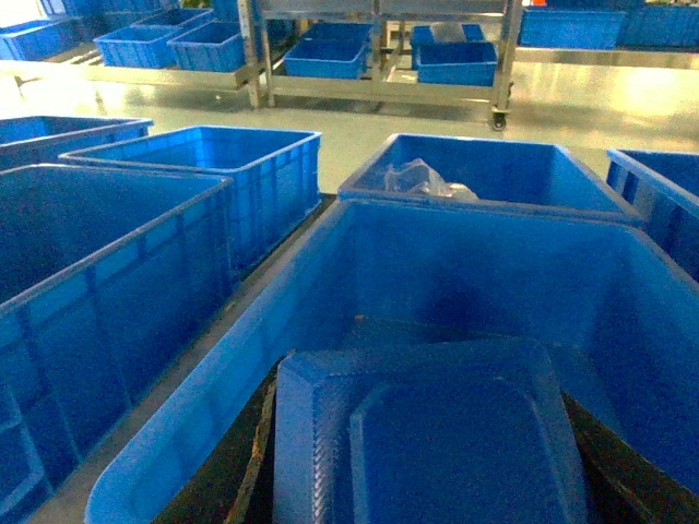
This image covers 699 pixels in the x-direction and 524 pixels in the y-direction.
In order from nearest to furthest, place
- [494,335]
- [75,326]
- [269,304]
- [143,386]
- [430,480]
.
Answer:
[430,480], [269,304], [75,326], [143,386], [494,335]

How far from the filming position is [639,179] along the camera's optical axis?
0.73 m

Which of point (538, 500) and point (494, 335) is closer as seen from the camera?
point (538, 500)

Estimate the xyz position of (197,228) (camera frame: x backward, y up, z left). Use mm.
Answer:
(-523, 49, 194)

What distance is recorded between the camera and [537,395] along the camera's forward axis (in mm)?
86

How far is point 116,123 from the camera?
1043 millimetres

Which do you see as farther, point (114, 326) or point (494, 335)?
point (494, 335)

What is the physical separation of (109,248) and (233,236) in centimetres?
27.1

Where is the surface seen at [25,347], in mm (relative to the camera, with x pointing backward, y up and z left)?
(-304, -55, 233)

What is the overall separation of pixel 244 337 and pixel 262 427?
0.20m

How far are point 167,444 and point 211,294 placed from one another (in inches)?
15.60

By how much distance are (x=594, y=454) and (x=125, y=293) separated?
422 mm

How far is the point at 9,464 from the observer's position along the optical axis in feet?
1.00

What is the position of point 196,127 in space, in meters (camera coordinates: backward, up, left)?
(-1.035, 0.337, 0.386)

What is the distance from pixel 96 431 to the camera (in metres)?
0.38

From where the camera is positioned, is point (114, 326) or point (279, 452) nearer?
point (279, 452)

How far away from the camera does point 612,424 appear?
42.4cm

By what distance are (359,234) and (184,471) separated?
0.36m

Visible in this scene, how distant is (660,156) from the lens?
0.84 m

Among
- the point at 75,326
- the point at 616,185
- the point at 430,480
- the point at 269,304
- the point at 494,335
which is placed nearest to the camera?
the point at 430,480

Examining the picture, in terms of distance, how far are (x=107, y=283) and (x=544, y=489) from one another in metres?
0.40

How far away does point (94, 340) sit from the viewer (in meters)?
0.37

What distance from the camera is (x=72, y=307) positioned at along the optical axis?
1.125ft
